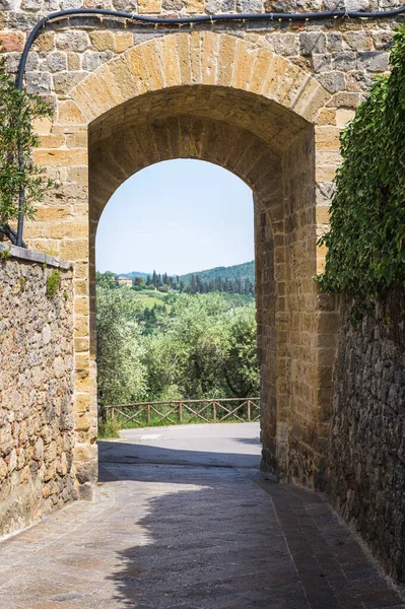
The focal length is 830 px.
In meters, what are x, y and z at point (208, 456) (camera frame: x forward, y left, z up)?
(15.16, -0.11, -2.78)

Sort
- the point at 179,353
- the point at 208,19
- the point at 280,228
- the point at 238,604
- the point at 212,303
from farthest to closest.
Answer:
the point at 212,303
the point at 179,353
the point at 280,228
the point at 208,19
the point at 238,604

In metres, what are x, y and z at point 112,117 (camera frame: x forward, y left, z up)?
(8.95, 0.98, 2.02)

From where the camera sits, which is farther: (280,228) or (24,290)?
(280,228)

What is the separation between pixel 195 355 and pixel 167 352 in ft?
4.34

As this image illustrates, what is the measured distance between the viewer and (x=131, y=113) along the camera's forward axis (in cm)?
926

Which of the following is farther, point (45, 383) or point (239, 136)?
point (239, 136)

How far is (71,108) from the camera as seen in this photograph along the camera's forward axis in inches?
326

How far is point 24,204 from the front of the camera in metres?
7.68

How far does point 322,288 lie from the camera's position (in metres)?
8.12

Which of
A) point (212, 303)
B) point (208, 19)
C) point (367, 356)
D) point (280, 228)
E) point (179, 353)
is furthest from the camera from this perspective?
point (212, 303)

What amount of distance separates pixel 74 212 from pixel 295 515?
11.9 feet

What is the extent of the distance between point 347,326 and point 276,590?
3.08m

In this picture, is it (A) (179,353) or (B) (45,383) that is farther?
(A) (179,353)

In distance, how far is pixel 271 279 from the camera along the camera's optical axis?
11.0 meters

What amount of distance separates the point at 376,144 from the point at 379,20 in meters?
3.28

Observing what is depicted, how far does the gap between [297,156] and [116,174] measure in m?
2.39

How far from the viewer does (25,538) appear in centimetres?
602

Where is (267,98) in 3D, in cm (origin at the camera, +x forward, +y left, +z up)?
(843, -66, 209)

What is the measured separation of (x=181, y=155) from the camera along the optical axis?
35.1 ft

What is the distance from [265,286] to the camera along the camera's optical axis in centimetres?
1146

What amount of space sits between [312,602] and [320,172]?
4.83 meters

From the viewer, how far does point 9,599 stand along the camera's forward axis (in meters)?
4.59
